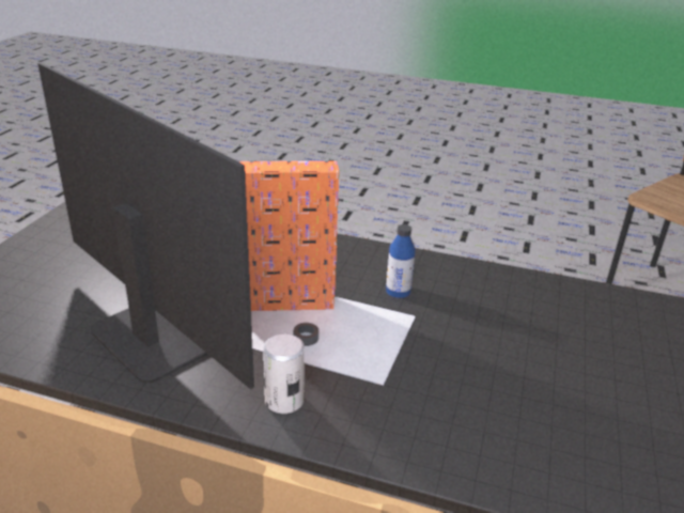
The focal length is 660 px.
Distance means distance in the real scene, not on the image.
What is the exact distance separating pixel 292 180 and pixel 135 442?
55.1 centimetres

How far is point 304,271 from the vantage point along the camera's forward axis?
130.8cm

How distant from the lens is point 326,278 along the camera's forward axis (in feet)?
4.333

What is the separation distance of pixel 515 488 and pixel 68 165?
0.983 metres

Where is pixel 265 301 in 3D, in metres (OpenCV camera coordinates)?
(-0.155, 0.092, 1.337)

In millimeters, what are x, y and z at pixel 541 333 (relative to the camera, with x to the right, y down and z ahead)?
(395, 154, 1323)

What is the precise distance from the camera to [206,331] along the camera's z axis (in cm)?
107.9

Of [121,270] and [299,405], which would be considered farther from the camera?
[121,270]

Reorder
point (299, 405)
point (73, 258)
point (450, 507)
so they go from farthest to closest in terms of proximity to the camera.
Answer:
point (73, 258), point (299, 405), point (450, 507)

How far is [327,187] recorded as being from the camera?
1.217 metres

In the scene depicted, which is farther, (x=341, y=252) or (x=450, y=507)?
(x=341, y=252)

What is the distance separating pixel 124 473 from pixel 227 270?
0.308 metres

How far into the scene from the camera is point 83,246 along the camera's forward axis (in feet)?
4.473

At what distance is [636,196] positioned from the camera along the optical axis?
2.649 metres

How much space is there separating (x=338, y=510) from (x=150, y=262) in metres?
0.571

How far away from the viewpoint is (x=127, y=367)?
1177 mm

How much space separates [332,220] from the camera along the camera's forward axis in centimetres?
125.4
